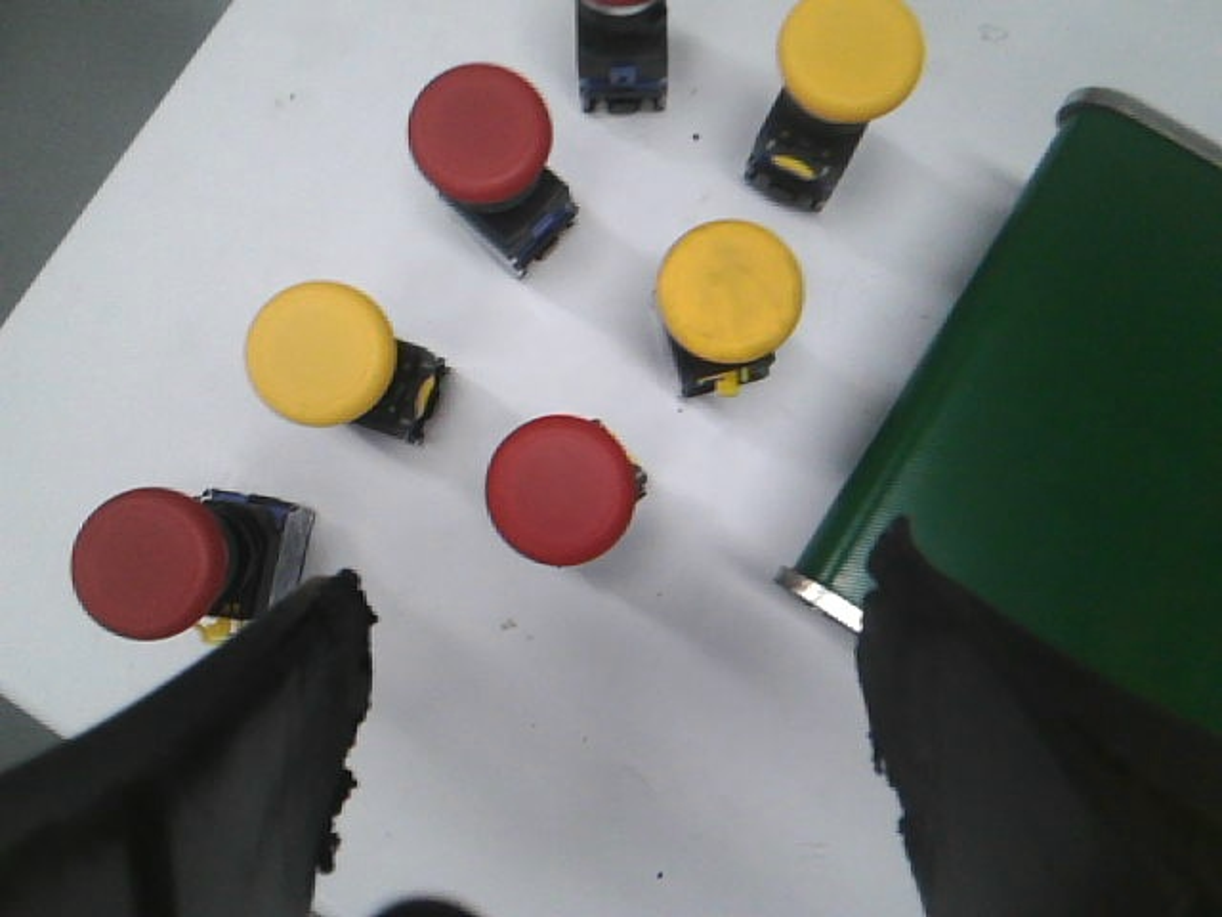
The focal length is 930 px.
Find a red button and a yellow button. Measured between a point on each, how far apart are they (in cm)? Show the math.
Red button: at (149, 553), depth ≈ 23.4 cm
Yellow button: at (319, 342), depth ≈ 24.0 cm
Difference in the image plane ≈ 6.6 cm
Depth difference = 24.0 - 23.4 = 0.6 cm
Distance = sqrt(difference in the image plane^2 + depth difference^2) = sqrt(6.6^2 + 0.6^2) = 6.6 cm
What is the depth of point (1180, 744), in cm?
7.4
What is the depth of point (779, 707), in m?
0.300
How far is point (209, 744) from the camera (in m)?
0.081
